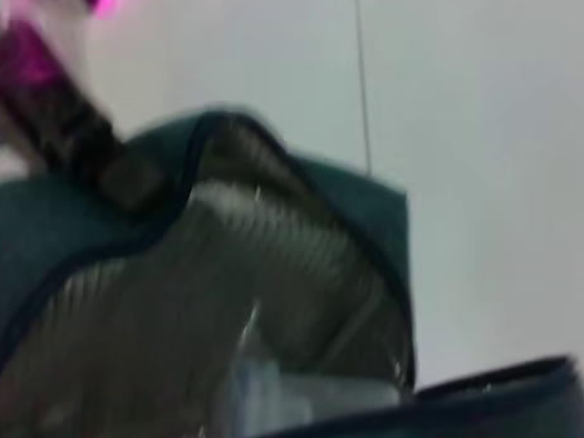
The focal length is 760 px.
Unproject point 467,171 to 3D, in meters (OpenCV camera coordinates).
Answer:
(0.116, -0.031, 0.495)

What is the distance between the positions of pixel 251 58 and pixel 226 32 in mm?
40

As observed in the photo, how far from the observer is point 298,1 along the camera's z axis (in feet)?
1.93

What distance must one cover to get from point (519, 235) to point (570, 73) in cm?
10.6

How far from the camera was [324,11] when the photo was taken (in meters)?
0.57

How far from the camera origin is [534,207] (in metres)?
0.46

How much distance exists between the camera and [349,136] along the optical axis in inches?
22.56

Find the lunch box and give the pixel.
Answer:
(268,394)

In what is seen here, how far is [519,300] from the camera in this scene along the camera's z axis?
485 mm

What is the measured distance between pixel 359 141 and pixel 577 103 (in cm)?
17.6

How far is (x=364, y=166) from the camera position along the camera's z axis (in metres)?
0.57

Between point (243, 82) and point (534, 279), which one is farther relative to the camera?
point (243, 82)

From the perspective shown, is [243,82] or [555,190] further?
[243,82]

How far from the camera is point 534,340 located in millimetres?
482

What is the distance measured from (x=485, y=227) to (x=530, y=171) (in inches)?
2.05

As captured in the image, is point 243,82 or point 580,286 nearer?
point 580,286

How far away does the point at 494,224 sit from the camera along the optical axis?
488 mm

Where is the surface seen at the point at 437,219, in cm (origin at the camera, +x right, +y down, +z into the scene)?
(10.1, 0.0, 52.2)
